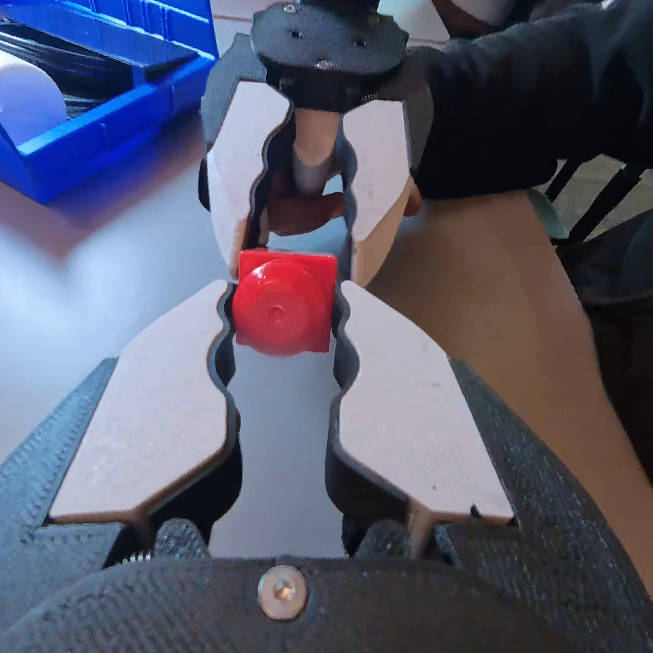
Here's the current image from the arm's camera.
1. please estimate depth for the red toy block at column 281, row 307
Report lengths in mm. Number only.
112
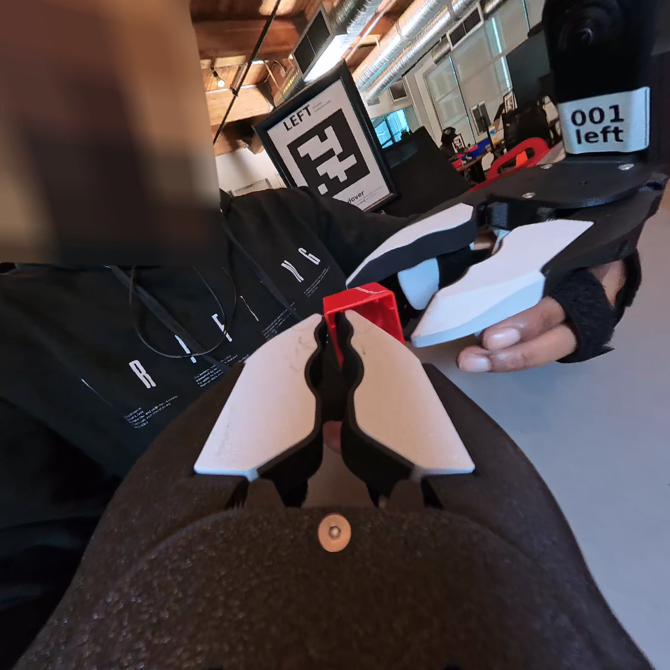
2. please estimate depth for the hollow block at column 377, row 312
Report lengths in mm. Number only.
144
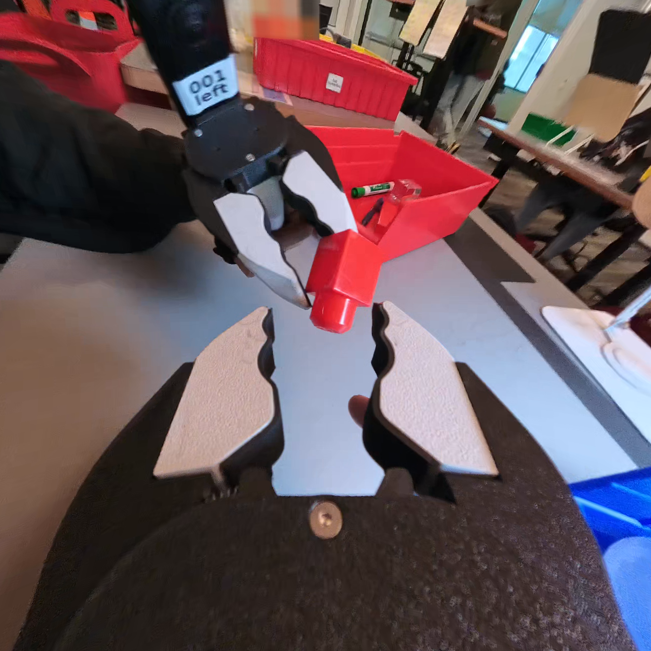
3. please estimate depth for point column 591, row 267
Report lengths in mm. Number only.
1600
